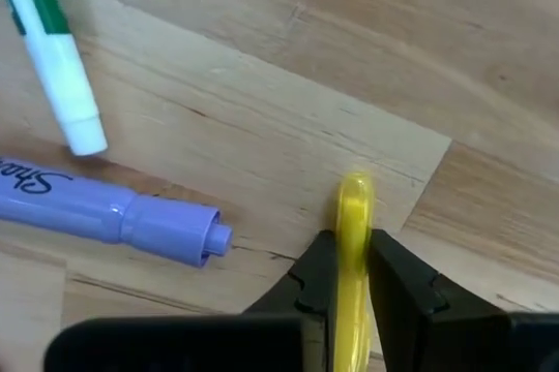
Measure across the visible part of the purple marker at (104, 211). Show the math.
Physical size ≈ 1.5 cm
Endpoints: (98, 238), (111, 184)
Apparent size = √((111 − 98)² + (238 − 184)²) = 56 px
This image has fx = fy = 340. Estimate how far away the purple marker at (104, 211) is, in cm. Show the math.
Distance = focal length × physical size ÷ apparent size = 340 × 1.5 ÷ 56 = 9.1 cm
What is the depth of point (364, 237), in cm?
9.9
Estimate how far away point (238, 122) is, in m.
0.09
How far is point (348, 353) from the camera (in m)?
0.11
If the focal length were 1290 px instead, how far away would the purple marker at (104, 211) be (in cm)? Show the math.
Distance = focal length × physical size ÷ apparent size = 1290 × 1.5 ÷ 56 = 34.6 cm
